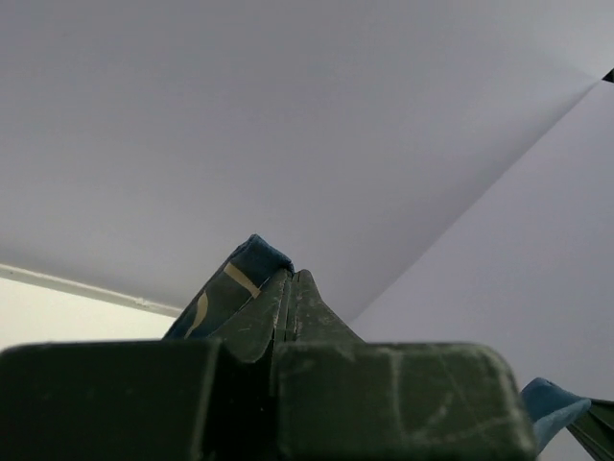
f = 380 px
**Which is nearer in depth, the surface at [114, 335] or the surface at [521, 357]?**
the surface at [114, 335]

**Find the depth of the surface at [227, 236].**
715 millimeters

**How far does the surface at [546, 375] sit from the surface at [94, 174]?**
851 millimeters

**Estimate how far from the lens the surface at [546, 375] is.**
694 millimeters

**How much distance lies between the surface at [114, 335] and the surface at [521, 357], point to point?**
752 millimeters

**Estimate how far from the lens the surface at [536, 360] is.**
714 millimeters

